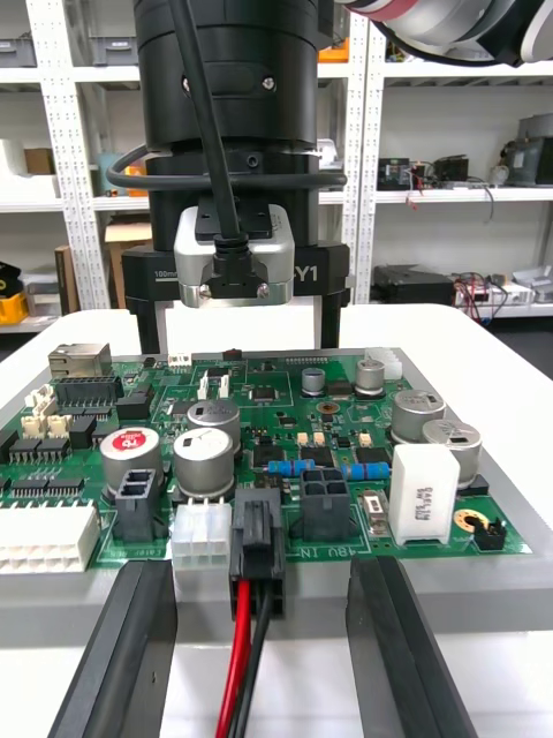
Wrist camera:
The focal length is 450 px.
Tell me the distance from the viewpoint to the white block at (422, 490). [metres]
0.117 m.
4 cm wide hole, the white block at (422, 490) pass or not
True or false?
true
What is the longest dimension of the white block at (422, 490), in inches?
About 1.1 in.
